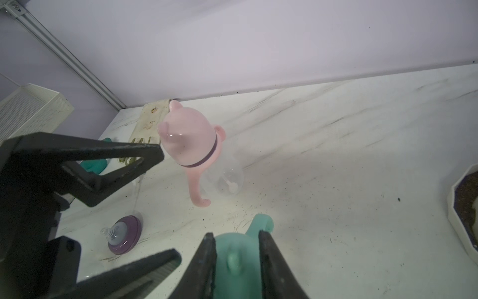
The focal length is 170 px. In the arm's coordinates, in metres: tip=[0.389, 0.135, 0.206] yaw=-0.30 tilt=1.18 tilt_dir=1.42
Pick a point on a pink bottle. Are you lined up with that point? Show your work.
Pink bottle: at (191, 139)
Spot straight below the gripper: (281, 274)
Gap right in the image: about -0.065 m
Gap up in the image: about 0.110 m
Image right, in the arm's axes = (cos(yaw), sin(yaw)) = (cos(-0.30), sin(-0.30)) = (0.955, -0.296)
Image up, in the arm's axes = (-sin(yaw), cos(yaw)) = (0.296, 0.955)
Move = gap right * image right + gap up * image up = -0.065 * (0.955, -0.296) + 0.110 * (0.296, 0.955) = (-0.030, 0.124) m
New position = tip + move = (0.389, 0.135) + (-0.030, 0.124) = (0.359, 0.259) m
Length of the move = sqrt((-0.030)^2 + 0.124^2) = 0.128 m
Lined up (within 0.02 m)? 0.128 >= 0.02, so no
